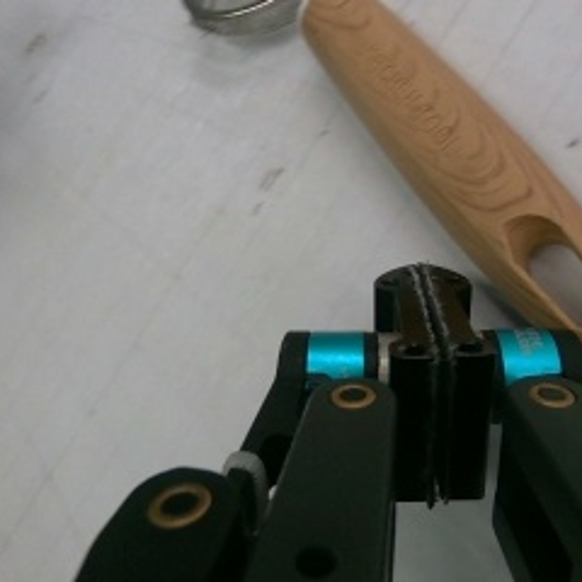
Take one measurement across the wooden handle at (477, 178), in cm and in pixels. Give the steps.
Physical span ≈ 2.1 cm
Endpoints: (437, 213), (521, 141)
Apparent span = √((521 - 437)² + (213 - 141)²) = 111 px
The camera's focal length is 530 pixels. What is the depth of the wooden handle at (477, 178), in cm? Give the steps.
Distance from the camera = focal length · physical span / apparent span = 530 · 2.1 / 111 = 10.0 cm
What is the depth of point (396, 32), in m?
0.116
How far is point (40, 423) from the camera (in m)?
0.171
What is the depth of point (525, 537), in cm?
6.8
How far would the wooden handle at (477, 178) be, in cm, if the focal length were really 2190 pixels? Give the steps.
Distance from the camera = focal length · physical span / apparent span = 2190 · 2.1 / 111 = 41.4 cm
